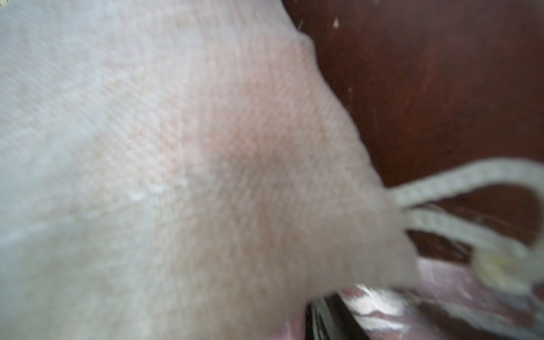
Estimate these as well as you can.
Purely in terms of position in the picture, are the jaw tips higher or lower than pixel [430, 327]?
higher

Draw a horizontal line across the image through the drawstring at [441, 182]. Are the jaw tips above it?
no

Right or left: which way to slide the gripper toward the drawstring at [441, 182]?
right

